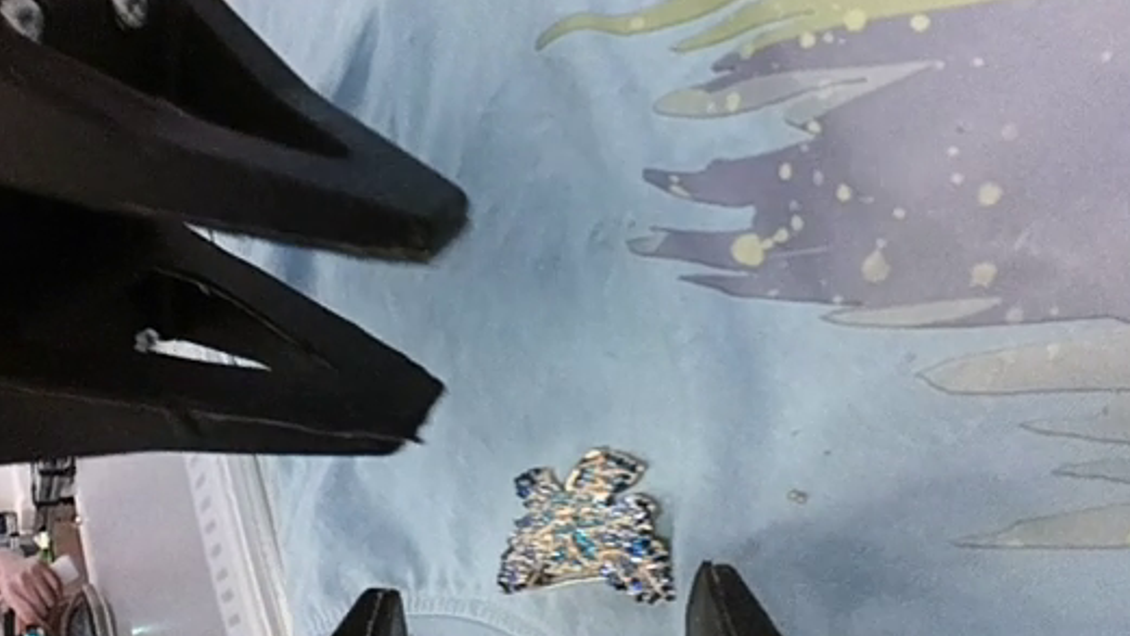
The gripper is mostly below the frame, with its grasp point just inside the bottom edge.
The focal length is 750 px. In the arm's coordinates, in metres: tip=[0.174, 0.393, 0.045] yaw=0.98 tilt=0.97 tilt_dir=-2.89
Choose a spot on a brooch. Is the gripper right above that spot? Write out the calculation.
Brooch: at (584, 530)
Going straight down, the gripper lands at: (663, 569)
Gap right in the picture ≈ -0.018 m
Gap up in the picture ≈ 0.005 m
Picture right, in the arm's axes = (cos(yaw), sin(yaw)) = (cos(0.98), sin(0.98)) = (0.557, 0.830)
Picture up, in the arm's axes = (-sin(yaw), cos(yaw)) = (-0.830, 0.557)
Move = gap right · picture right + gap up · picture up = -0.018 · (0.557, 0.830) + 0.005 · (-0.830, 0.557) = (-0.014, -0.012) m
Target = tip + move = (0.174, 0.393) + (-0.014, -0.012) = (0.160, 0.381) m
Distance to move = √((-0.014)² + (-0.012)²) = 0.018 m
Lined up (within 0.02 m)? 0.018 < 0.02, so yes
